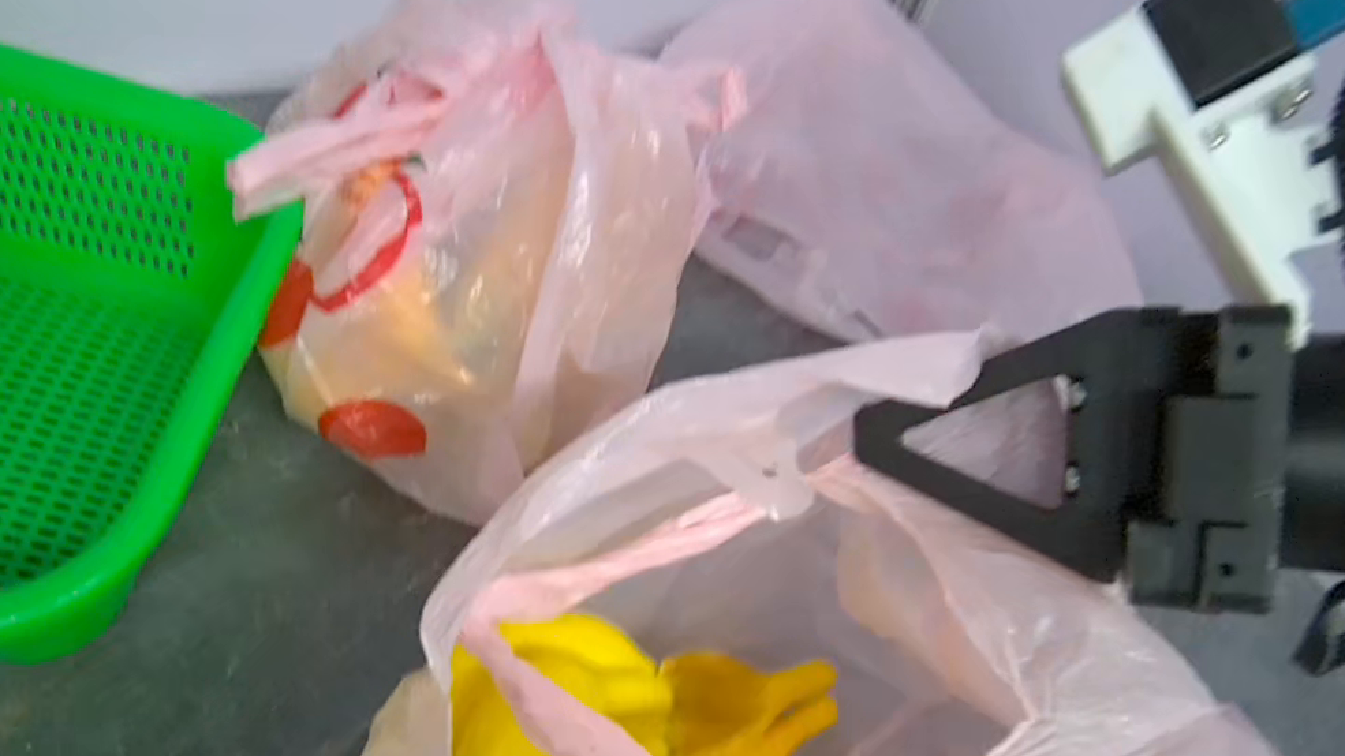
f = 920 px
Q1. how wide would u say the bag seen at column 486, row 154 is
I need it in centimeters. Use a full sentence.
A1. The true width of the bag seen at column 486, row 154 is 19.1 centimeters.

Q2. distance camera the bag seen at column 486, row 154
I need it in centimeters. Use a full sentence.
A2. The range from the camera to the bag seen at column 486, row 154 is 40.4 centimeters.

